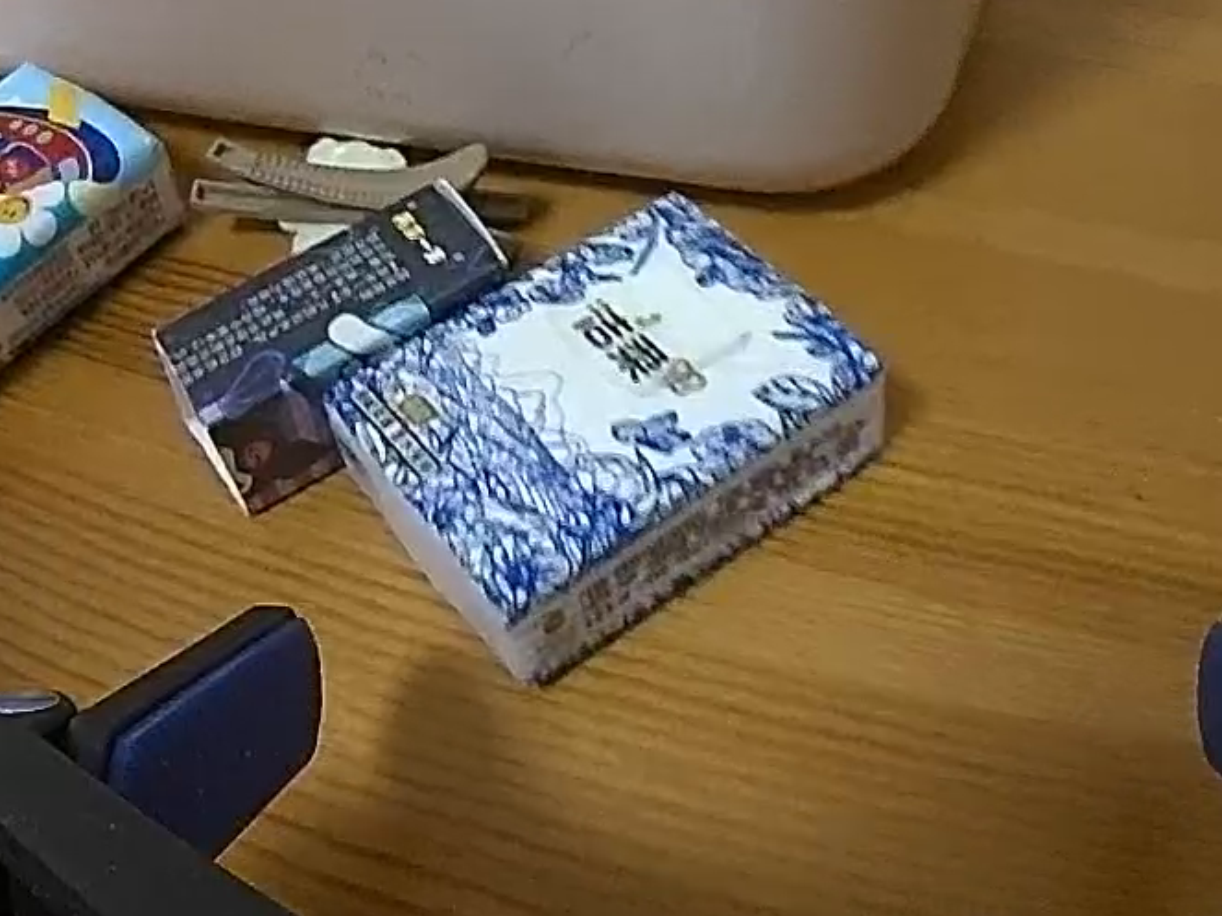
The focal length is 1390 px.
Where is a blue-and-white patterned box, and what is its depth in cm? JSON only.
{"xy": [605, 419], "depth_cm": 17.8}
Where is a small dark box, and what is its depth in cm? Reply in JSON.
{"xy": [319, 345], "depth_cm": 18.6}
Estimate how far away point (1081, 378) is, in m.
0.212
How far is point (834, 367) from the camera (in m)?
0.186
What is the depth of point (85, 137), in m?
0.218
